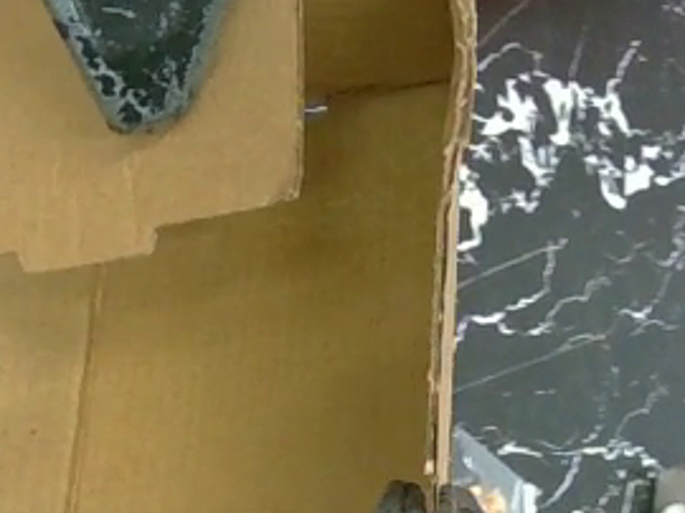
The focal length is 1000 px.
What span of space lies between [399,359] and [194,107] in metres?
0.06

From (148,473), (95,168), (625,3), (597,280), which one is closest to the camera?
(95,168)

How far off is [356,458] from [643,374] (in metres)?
0.30

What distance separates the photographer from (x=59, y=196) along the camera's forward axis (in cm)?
17.3

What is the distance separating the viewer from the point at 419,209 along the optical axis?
19.0cm

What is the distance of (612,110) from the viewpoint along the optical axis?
0.46 metres

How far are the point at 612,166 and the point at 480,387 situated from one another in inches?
5.76

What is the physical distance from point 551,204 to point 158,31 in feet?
0.92

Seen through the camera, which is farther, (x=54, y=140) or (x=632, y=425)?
(x=632, y=425)

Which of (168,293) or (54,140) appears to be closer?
(54,140)

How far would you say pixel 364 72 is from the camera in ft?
0.64

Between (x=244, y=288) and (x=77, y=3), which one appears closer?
(x=77, y=3)

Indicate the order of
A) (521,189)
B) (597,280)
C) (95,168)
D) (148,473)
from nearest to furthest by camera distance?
1. (95,168)
2. (148,473)
3. (521,189)
4. (597,280)

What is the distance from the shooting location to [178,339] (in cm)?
20.7

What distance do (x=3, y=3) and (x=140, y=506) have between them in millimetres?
96

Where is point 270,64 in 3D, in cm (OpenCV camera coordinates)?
(-1.0, -2.8, 15.4)

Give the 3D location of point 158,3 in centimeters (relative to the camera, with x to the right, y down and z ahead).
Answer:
(-2.5, -3.5, 14.8)

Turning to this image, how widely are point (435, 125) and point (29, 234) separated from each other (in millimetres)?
75

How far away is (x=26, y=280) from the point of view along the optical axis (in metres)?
0.21

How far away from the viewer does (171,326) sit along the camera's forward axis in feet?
0.68

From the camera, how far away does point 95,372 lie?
0.699 ft

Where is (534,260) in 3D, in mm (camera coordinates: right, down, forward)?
(76, 2, 392)

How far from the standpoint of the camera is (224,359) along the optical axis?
201mm
